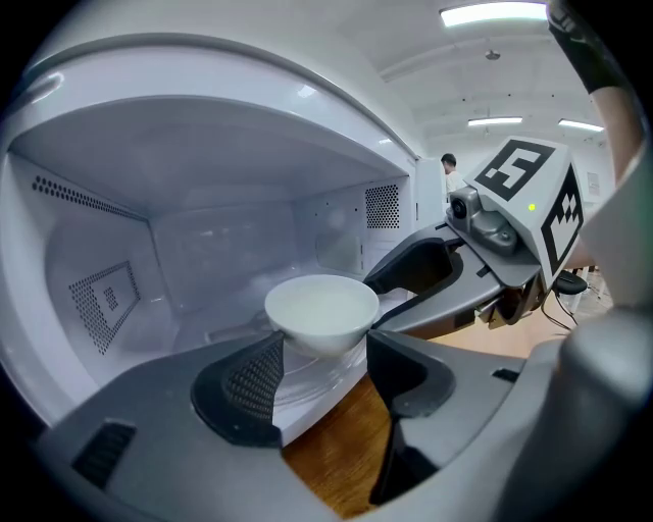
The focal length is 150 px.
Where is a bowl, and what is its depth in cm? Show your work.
Location: (321, 311)
Edge pixels: (267, 315), (378, 315)
Size in pixels = 378 - 267 = 111 px
Actual size ≈ 7.7 cm
Distance from the camera = focal length × actual size / size in pixels = 150 × 7.7 / 111 = 10.4 cm
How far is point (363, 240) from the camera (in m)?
0.23
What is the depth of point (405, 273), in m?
0.16
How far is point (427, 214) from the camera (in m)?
0.19
